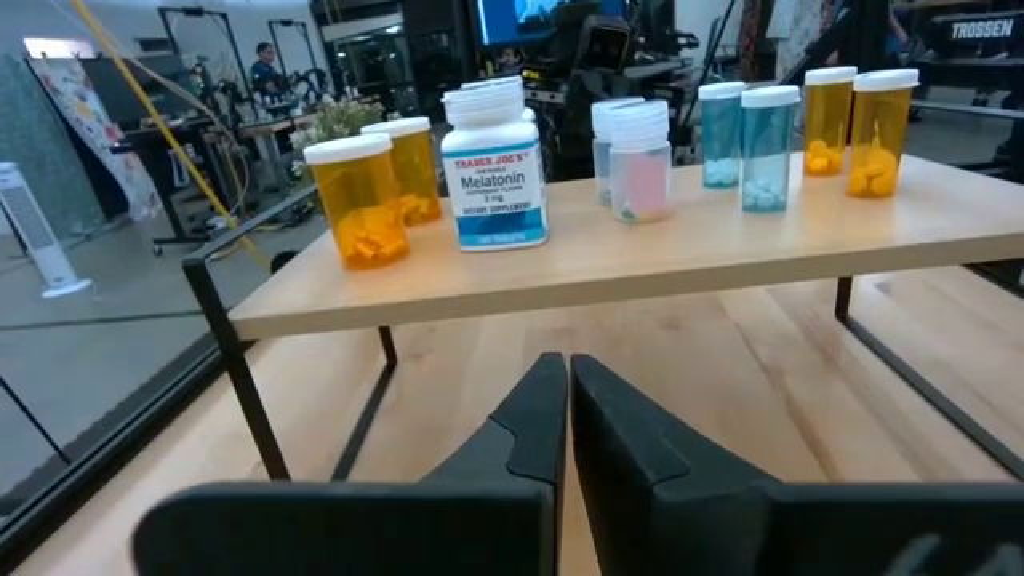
The longest visible dimension of the white Melatonin bottle near [492, 168] is 0.084 meters.
The white Melatonin bottle near [492, 168] and the orange bottle near [359, 202] sit about 0.073 meters from each other.
In reality, the white Melatonin bottle near [492, 168] is 0.048 meters wide.
